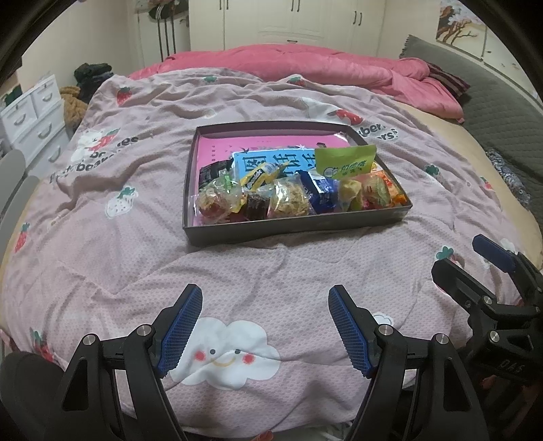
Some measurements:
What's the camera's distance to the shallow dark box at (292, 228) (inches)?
9.0
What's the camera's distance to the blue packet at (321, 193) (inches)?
9.8
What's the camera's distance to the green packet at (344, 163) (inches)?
8.5
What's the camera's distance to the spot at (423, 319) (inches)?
7.0
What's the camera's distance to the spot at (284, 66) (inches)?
22.4
